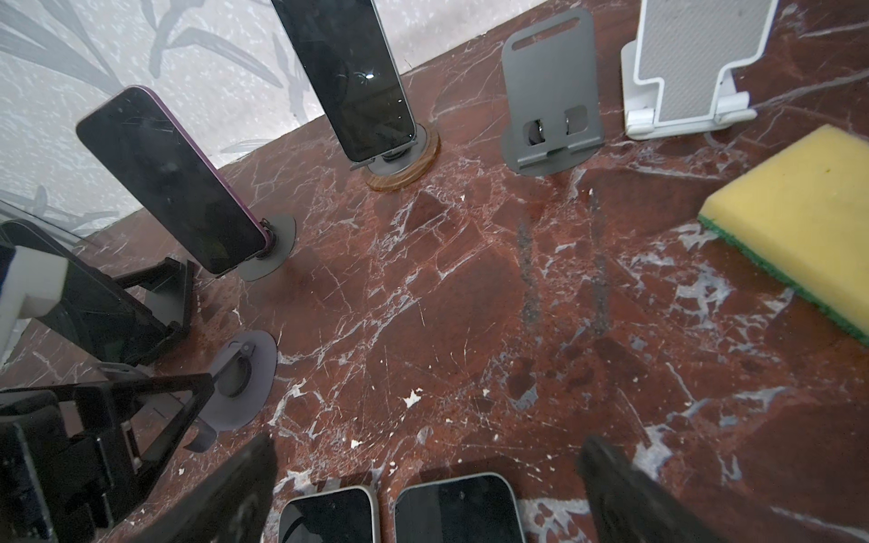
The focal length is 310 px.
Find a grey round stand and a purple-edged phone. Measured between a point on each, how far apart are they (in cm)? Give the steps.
Grey round stand: pixel (242, 385), depth ≈ 27.3 cm
Purple-edged phone: pixel (131, 132), depth ≈ 24.4 cm
Gap in the image plane ≈ 21.2 cm
Depth gap = 27.3 - 24.4 = 2.9 cm
Total distance = √(gap in the image plane² + depth gap²) = √(21.2² + 2.9²) = 21.4 cm
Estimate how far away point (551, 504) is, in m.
0.162
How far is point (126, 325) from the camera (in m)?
0.308
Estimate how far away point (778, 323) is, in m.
0.159
